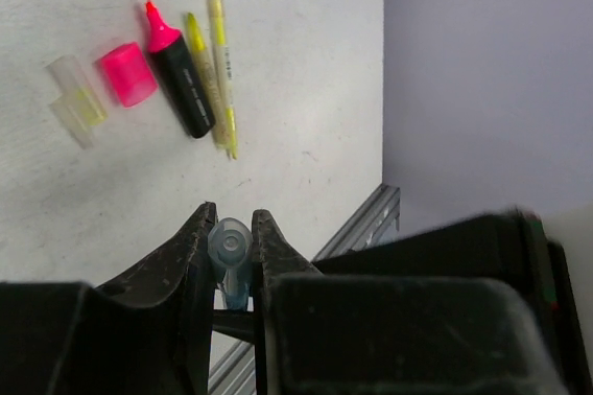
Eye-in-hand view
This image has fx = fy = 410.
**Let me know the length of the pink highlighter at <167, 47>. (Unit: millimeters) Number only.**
98

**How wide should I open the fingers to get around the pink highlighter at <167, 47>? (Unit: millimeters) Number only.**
23

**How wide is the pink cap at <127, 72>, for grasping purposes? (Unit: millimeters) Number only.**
25

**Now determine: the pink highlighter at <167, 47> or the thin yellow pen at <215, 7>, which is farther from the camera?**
thin yellow pen

